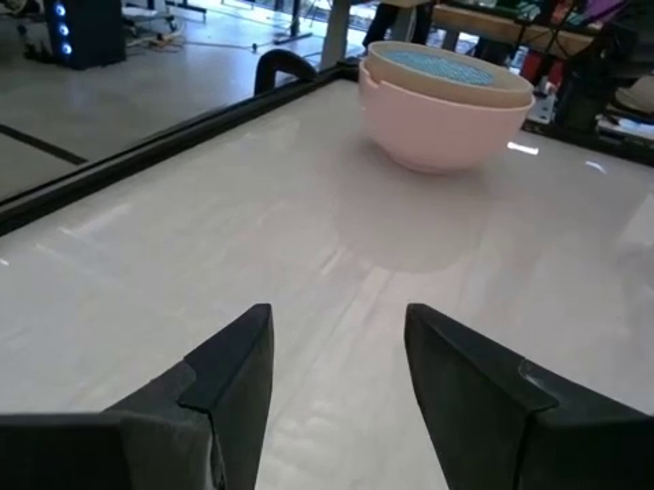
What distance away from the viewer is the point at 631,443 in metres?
0.043

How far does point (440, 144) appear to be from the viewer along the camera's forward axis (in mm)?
444

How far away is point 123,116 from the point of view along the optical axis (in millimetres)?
2257

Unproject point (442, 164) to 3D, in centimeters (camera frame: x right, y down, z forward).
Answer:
(11.8, -8.4, 46.4)

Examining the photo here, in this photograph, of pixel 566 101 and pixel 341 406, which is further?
pixel 566 101

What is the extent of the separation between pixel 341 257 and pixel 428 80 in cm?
20.3

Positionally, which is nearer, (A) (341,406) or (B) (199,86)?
(A) (341,406)

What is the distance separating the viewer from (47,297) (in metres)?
0.278

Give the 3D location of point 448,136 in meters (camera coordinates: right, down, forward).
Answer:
(0.117, -0.105, 0.436)

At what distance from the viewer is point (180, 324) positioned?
277 mm

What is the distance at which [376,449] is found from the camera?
0.758 ft

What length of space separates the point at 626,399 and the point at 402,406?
0.480 feet

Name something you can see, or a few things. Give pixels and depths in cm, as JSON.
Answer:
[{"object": "small blue bowl", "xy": [442, 61], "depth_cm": 51.7}]

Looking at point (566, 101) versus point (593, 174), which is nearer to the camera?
point (593, 174)

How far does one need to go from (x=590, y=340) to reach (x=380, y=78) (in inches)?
12.05

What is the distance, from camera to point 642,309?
363 mm

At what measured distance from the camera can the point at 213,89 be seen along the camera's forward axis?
9.064 ft

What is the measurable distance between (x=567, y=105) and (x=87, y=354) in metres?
0.694
